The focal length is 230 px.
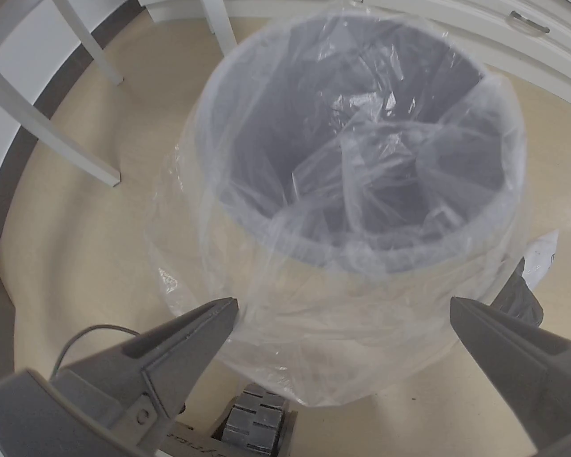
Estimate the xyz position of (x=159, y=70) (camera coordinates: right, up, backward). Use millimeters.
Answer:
(-378, 415, -531)

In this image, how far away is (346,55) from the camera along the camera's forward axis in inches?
6.24

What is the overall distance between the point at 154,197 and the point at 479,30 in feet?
2.63

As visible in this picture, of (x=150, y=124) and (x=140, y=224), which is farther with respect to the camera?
(x=150, y=124)

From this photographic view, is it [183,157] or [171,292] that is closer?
[171,292]

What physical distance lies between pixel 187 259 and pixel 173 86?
0.42 m

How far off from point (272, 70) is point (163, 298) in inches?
14.82

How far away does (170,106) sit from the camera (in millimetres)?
479

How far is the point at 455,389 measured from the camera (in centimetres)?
25.8

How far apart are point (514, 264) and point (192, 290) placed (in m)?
0.47

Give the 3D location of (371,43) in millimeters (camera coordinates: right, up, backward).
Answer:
(65, 152, -143)

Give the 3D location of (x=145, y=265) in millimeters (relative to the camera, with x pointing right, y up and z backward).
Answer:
(-251, -70, -397)

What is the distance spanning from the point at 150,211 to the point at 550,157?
2.802ft

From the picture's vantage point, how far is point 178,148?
17.36 inches

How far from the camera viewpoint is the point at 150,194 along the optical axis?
1.404 ft

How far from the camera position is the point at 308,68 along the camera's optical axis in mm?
178

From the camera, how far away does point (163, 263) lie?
0.39 meters

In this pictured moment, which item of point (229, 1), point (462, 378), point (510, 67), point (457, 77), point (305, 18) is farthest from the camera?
point (229, 1)

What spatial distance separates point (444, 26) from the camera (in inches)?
12.82

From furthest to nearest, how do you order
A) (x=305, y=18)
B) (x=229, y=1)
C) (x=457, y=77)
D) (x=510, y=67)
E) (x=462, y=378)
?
(x=229, y=1) → (x=510, y=67) → (x=462, y=378) → (x=305, y=18) → (x=457, y=77)

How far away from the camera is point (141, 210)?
42.5 centimetres

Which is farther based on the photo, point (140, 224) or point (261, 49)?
point (140, 224)

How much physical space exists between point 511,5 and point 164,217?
83.4 cm
